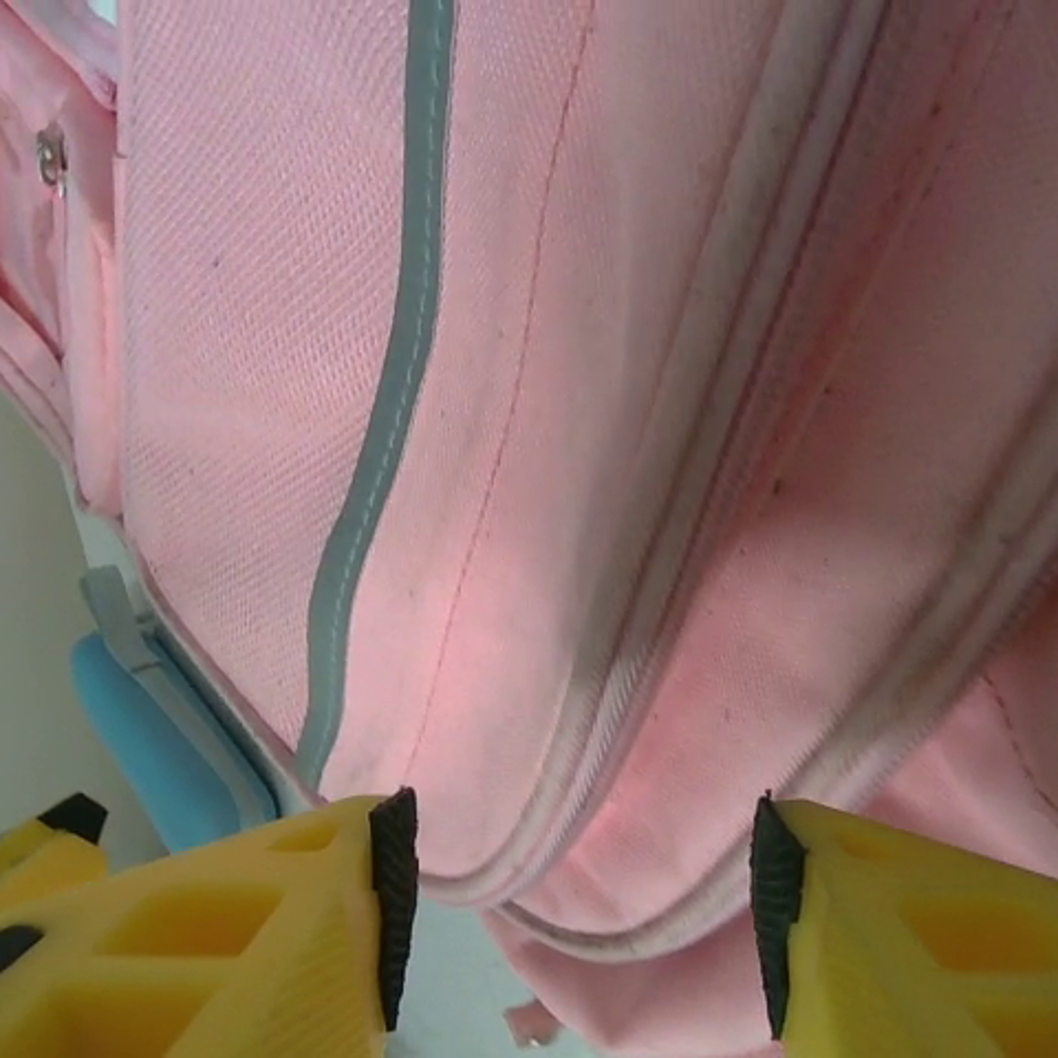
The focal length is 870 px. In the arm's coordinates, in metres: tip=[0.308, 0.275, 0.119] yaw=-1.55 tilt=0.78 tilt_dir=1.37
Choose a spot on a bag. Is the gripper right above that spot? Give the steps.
Bag: pixel (770, 380)
Spot straight below the gripper: (756, 725)
Error right in the picture ≈ 0.005 m
Error up in the picture ≈ 0.048 m
Picture right, in the arm's axes = (cos(yaw), sin(yaw)) = (cos(-1.55), sin(-1.55)) = (0.021, -1.000)
Picture up, in the arm's axes = (-sin(yaw), cos(yaw)) = (1.000, 0.021)
Move = error right × picture right + error up × picture up = 0.005 × (0.021, -1.000) + 0.048 × (1.000, 0.021) = (0.048, -0.004) m
Target = tip + move = (0.308, 0.275) + (0.048, -0.004) = (0.356, 0.271) m
Length of the move = √(0.048² + (-0.004)²) = 0.048 m
Lined up (within 0.02 m)? 0.048 ≥ 0.02, so no
